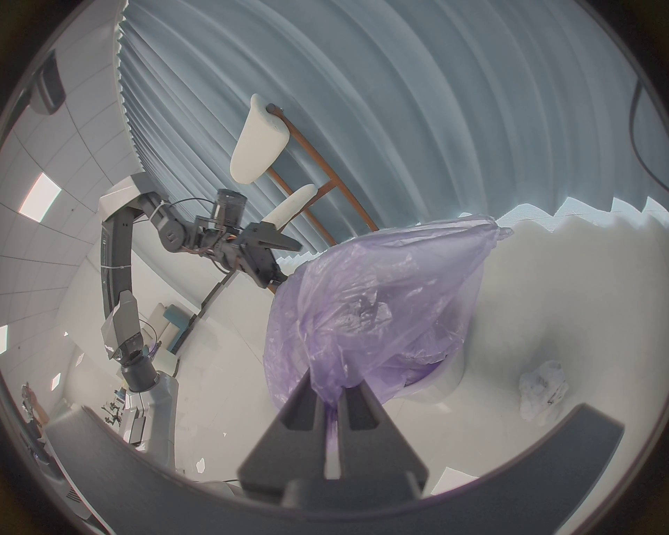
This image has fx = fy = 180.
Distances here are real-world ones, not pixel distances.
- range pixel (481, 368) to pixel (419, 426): 178mm
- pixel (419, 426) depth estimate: 271mm
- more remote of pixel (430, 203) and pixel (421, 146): Pixel (430, 203)
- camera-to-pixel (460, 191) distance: 523mm
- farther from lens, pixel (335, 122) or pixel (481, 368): Pixel (335, 122)
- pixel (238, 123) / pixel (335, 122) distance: 497mm
